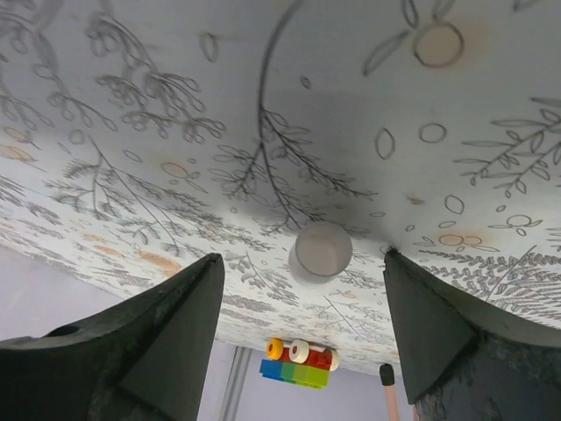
depth reading for the spot at pixel (548, 103): 6.4 centimetres
3D distance between the spot at pixel (397, 110) and the spot at pixel (54, 234): 24.8 centimetres
nearer the camera, the spot at pixel (400, 303) or the spot at pixel (397, 110): the spot at pixel (397, 110)
the spot at pixel (92, 37) distance from lens: 7.9 centimetres
range to the spot at pixel (54, 234): 25.3 centimetres
